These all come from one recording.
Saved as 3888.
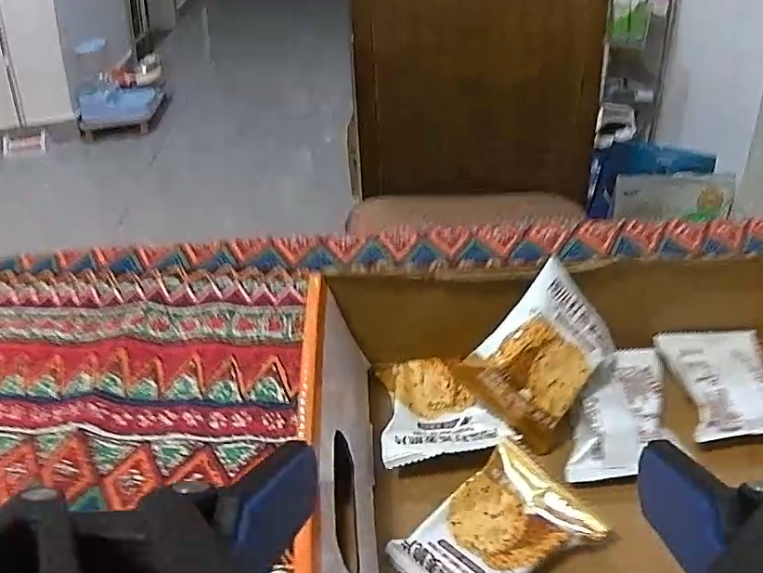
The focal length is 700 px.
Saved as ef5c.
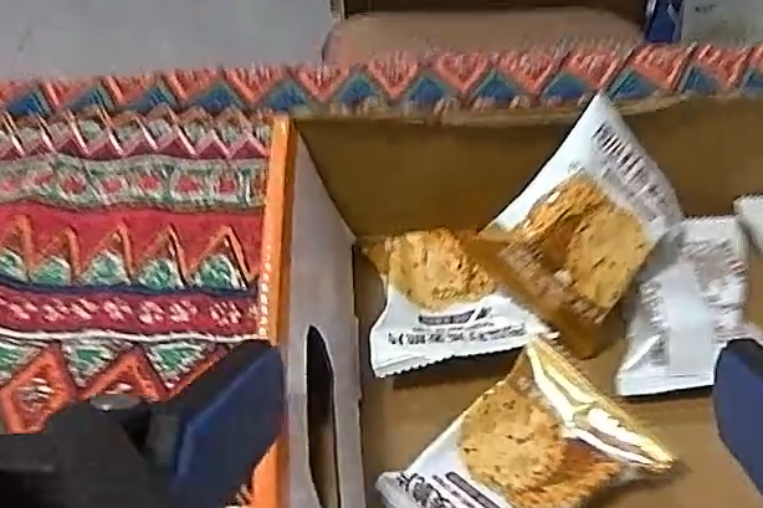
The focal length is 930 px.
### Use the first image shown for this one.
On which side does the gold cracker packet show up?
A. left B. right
B. right

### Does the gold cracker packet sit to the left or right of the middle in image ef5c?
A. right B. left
A. right

